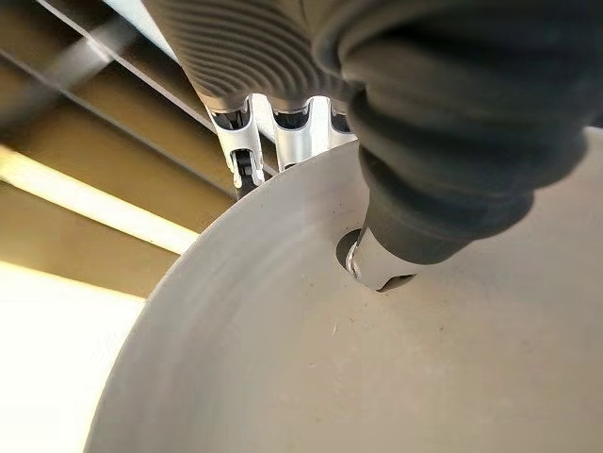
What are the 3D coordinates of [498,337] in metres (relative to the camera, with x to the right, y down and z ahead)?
(0.069, 0.034, 0.108)

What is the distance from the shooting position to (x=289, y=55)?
7.3 centimetres

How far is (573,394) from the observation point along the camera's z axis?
0.095 metres

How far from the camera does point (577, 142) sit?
0.054 m

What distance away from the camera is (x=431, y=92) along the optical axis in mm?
52

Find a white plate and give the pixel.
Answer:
(377,359)

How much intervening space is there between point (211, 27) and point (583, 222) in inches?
5.46

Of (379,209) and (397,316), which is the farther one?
(397,316)

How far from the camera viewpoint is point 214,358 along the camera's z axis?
0.349 feet

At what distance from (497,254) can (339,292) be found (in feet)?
0.207

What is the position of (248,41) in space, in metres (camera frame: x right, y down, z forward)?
(-0.014, -0.048, 0.071)

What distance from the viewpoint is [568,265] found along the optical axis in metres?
0.109

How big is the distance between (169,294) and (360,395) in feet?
0.244

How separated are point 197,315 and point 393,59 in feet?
0.310

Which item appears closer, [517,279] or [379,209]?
[379,209]

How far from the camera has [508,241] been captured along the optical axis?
11.5 cm

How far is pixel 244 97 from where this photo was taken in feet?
0.335

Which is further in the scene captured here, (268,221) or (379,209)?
(268,221)
